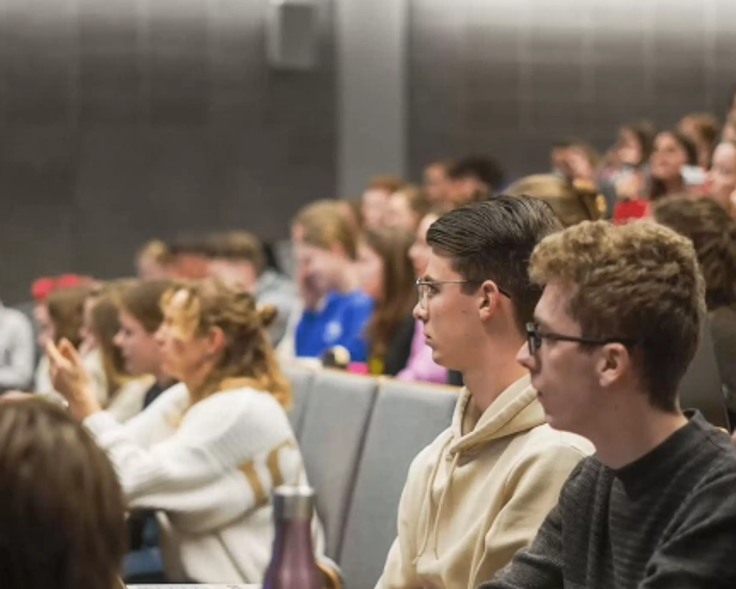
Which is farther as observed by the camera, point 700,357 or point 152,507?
point 152,507

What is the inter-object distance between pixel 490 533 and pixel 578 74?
361 inches

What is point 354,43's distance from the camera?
11510 mm

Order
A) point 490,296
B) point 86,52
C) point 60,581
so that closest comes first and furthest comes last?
1. point 60,581
2. point 490,296
3. point 86,52

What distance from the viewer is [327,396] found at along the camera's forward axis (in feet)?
14.8

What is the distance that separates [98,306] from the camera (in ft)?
18.0

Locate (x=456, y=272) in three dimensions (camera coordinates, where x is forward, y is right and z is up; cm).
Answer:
(280, 15, 4)

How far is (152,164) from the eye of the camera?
37.5 feet

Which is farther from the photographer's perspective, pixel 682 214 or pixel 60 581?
pixel 682 214

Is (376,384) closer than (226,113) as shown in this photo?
Yes

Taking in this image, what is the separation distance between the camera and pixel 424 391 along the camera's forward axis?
3891 millimetres

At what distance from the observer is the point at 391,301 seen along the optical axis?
5.88m

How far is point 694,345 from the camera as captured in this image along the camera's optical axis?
2166 mm

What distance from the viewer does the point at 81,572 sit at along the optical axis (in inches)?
55.3

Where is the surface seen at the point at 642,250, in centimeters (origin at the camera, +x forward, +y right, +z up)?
(212, 36, 6)

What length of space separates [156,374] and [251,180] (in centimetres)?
655

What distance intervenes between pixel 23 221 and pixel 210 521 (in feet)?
24.4

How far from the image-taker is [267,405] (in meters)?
4.16

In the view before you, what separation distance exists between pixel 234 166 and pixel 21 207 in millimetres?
1536

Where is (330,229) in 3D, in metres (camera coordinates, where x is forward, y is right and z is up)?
(6.88, -0.16, 0.28)

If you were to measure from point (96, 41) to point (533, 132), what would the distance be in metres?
3.13

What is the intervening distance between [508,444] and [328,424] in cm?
174

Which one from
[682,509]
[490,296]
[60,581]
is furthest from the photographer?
[490,296]
